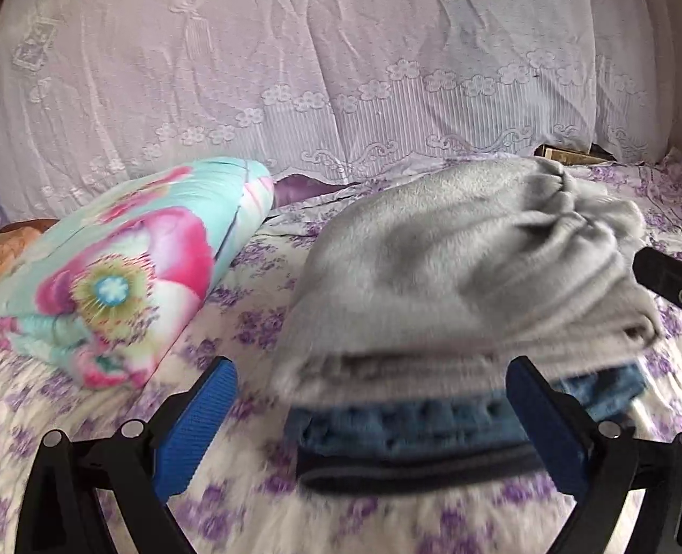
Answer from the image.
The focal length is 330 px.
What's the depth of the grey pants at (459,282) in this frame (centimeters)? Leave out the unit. 17.6
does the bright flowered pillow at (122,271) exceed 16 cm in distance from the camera Yep.
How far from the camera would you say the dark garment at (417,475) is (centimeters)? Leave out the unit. 17.3
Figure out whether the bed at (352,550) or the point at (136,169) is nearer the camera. bed at (352,550)
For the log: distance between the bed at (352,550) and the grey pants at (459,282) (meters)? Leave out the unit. 0.176
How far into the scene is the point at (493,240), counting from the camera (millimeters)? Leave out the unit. 184
